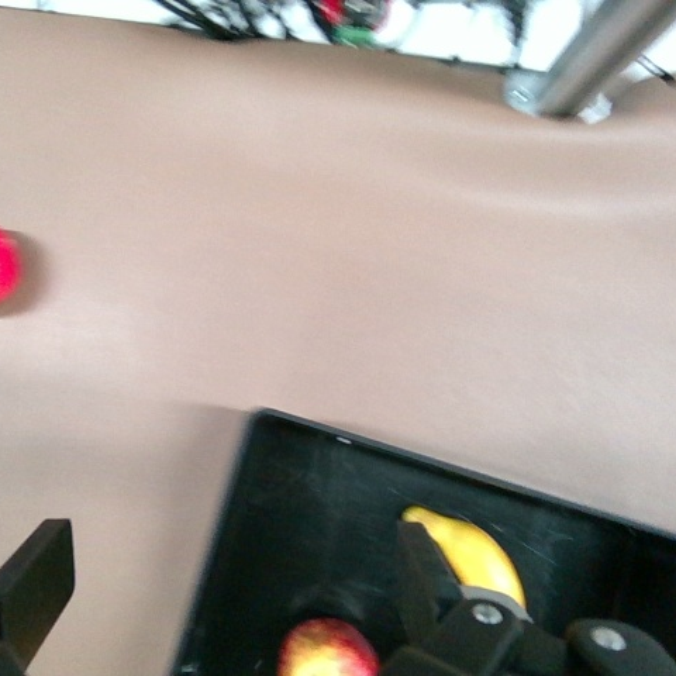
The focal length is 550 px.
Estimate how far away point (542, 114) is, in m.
0.45
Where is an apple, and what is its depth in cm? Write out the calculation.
Pixel: (324, 647)
Edge pixels: (282, 647), (371, 647)
Span in pixels = 371 - 282 = 89 px
Physical span ≈ 6.3 cm
Distance = focal length · physical span / span in pixels = 550 · 6.3 / 89 = 38.9 cm
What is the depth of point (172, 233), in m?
0.46
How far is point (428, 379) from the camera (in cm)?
44.0
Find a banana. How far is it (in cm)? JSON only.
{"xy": [478, 559], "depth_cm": 38.9}
